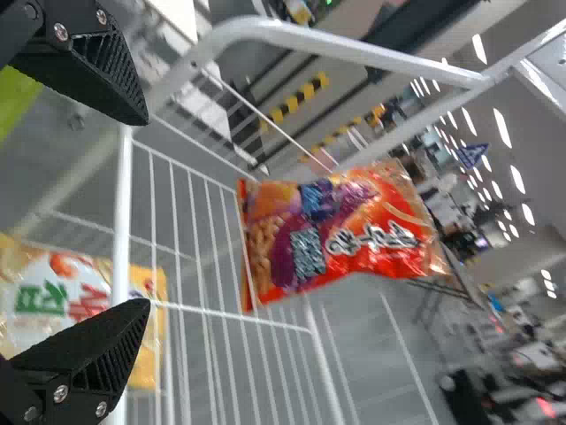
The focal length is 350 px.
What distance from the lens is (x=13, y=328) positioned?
35.8cm

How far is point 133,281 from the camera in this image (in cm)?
51.5

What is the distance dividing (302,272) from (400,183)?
0.16m

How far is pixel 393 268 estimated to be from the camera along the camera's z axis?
349mm

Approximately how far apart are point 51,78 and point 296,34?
239 millimetres

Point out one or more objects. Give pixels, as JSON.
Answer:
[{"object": "white wire shelf", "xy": [126, 209]}]

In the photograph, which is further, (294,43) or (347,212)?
(347,212)

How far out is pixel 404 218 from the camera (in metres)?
0.37

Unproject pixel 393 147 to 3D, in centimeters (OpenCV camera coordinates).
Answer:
(14.0, -8.3, 45.6)

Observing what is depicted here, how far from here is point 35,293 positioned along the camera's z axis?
0.39 m

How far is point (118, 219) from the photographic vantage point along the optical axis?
27.6 cm

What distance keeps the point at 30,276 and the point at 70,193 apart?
110 millimetres

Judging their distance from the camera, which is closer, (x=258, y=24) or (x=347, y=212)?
(x=258, y=24)

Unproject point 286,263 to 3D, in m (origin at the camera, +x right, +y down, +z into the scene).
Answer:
(0.000, 0.055, 0.363)

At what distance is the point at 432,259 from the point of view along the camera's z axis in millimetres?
352

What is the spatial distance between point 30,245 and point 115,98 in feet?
1.27

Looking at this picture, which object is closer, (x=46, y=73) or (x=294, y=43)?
(x=46, y=73)

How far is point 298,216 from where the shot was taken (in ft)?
1.25
